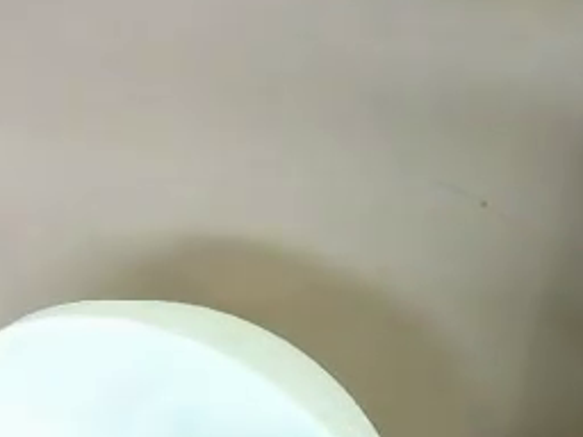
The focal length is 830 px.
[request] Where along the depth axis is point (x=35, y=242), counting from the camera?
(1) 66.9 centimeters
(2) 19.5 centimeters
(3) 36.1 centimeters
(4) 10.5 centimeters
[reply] 2
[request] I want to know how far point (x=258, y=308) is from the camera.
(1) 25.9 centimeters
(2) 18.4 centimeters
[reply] 2
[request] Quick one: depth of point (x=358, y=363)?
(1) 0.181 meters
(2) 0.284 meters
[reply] 1
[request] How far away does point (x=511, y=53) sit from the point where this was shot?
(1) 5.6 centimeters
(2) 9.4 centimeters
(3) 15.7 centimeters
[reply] 3
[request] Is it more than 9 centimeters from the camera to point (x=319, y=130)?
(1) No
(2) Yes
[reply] 2
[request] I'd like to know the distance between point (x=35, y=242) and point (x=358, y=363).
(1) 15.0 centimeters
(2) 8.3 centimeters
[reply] 2
